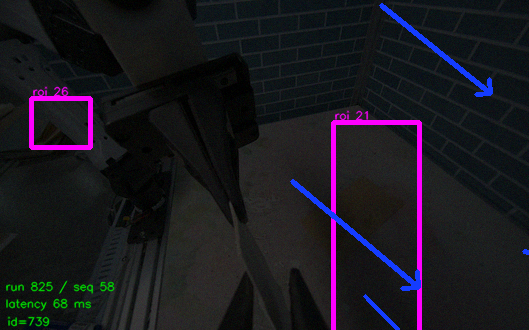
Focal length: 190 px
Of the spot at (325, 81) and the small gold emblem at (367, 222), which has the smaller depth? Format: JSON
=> {"value": "small gold emblem at (367, 222)"}
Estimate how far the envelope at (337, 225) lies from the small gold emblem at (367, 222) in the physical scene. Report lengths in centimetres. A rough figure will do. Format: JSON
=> {"value_cm": 6}
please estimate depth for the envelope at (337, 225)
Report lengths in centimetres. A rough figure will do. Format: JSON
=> {"value_cm": 40}
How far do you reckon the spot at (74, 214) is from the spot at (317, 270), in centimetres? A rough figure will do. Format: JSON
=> {"value_cm": 59}
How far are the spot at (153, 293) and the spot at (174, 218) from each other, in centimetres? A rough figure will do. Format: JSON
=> {"value_cm": 15}
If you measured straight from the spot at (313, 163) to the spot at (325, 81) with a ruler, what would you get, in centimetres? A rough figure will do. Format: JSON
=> {"value_cm": 37}
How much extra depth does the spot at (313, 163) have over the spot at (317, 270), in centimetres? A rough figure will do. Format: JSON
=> {"value_cm": 19}
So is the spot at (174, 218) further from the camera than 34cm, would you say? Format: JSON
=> {"value": true}
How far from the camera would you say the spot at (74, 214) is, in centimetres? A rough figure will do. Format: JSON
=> {"value_cm": 46}
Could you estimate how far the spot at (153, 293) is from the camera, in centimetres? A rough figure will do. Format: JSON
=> {"value_cm": 34}
